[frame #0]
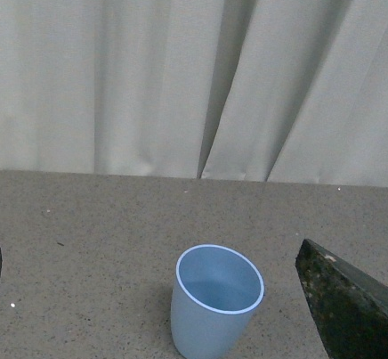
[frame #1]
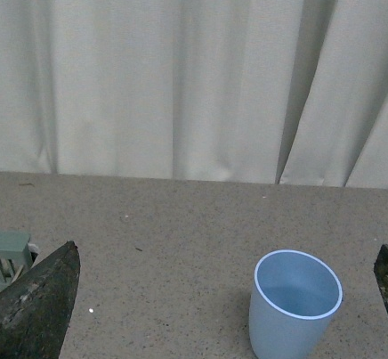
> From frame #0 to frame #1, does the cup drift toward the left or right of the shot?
right
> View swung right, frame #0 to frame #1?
no
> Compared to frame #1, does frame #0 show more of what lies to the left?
no
